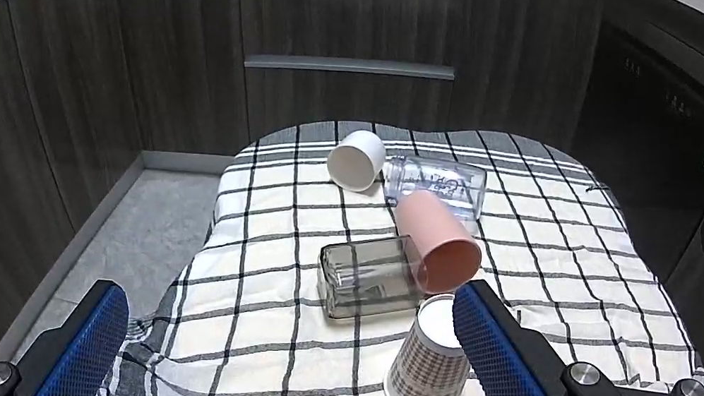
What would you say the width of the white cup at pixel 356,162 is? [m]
approximately 0.084 m
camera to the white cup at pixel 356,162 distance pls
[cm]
approximately 56.1 cm
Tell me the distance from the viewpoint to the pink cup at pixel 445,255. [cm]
approximately 40.1 cm
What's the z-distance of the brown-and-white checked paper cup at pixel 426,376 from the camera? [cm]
approximately 28.5 cm
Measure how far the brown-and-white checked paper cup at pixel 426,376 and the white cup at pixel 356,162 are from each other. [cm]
approximately 32.0 cm
